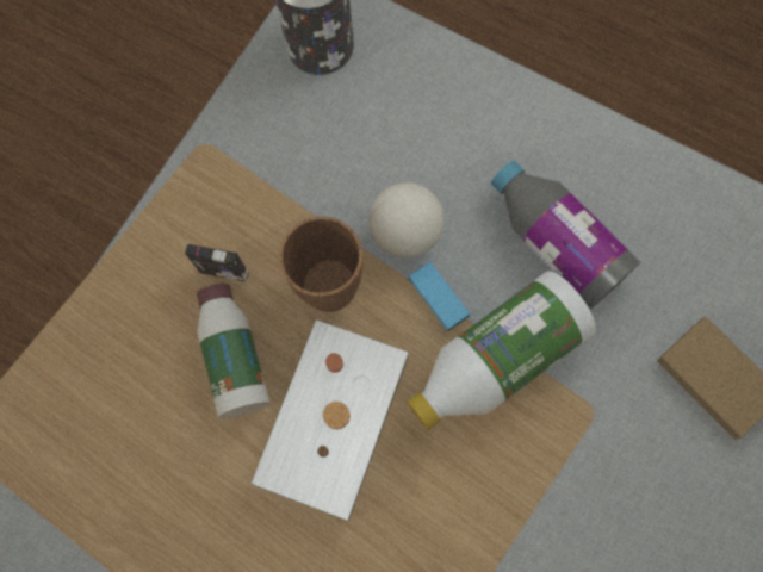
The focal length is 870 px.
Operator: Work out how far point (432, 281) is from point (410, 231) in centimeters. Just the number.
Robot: 6
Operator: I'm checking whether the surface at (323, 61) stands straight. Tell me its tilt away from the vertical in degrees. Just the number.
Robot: 0
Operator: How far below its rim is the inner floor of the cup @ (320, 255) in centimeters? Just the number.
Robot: 9
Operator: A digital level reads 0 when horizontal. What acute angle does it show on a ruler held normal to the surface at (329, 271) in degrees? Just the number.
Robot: 90
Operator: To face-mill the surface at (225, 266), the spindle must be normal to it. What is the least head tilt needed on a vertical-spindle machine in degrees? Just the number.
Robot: 89
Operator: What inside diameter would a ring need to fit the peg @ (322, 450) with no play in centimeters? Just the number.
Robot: 1
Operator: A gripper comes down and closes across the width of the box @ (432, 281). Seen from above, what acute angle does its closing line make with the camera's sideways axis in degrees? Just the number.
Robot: 31
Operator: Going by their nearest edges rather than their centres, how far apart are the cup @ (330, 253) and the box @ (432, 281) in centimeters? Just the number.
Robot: 5
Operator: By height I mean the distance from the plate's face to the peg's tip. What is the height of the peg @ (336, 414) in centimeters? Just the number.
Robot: 1
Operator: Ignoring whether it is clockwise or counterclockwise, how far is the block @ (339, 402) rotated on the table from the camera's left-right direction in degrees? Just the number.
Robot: 70
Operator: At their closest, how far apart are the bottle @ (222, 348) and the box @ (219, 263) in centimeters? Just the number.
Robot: 1
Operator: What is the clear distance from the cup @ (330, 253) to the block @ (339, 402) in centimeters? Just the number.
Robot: 1
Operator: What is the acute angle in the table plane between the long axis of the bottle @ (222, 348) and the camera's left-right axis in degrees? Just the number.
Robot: 73
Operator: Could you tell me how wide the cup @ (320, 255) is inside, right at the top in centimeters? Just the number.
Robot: 6
